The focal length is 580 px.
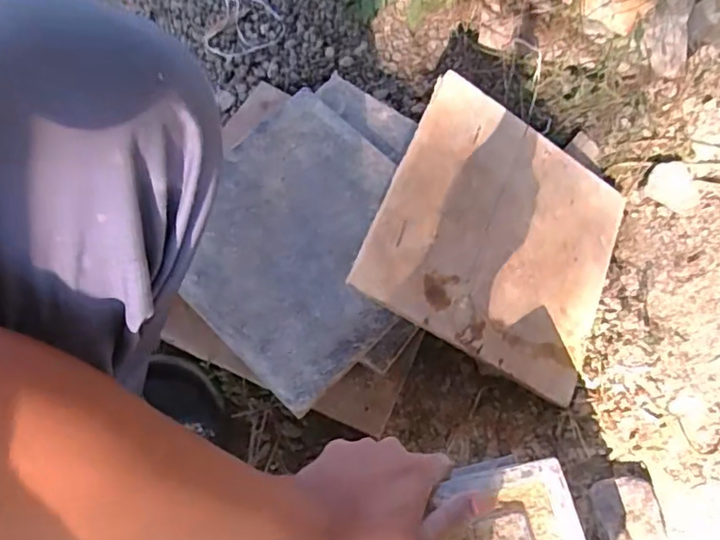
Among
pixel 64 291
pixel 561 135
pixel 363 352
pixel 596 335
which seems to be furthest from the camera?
pixel 561 135

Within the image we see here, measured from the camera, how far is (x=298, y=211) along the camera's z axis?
57.3 centimetres

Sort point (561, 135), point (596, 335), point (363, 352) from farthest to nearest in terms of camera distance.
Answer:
point (561, 135), point (596, 335), point (363, 352)

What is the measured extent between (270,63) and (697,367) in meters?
0.58

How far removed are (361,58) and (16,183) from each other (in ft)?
1.88

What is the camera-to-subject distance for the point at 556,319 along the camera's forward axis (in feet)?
1.90

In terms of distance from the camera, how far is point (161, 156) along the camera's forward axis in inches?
9.30

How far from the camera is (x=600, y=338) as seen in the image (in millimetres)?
600

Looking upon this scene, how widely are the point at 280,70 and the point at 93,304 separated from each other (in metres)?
0.52

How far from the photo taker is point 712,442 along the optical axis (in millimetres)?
563

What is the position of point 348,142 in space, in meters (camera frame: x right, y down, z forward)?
(-0.012, -0.133, 0.601)

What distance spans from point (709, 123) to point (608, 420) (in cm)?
37.1

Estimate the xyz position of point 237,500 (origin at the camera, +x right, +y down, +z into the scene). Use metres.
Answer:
(-0.064, 0.121, 0.301)

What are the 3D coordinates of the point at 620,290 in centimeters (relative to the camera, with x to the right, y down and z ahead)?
(27.7, 2.1, 62.2)

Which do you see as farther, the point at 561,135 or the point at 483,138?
the point at 561,135

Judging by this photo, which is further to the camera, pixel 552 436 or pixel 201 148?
pixel 552 436

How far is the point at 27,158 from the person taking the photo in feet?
0.70

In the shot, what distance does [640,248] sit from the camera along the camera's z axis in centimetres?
63.5

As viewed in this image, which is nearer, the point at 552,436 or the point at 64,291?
the point at 64,291

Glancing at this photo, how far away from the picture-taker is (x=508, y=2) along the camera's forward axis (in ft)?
2.35

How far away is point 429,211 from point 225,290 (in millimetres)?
206

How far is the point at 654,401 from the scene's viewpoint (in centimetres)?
57.8

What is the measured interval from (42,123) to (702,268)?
2.093ft
